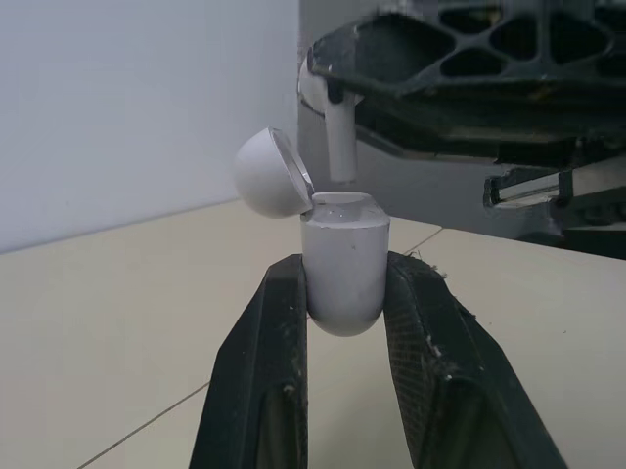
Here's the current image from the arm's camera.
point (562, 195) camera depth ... 3.8 in.
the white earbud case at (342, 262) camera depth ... 3.2 in.
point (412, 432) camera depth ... 2.8 in.
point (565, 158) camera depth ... 3.7 in.
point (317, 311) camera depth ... 3.4 in.
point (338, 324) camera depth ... 3.4 in.
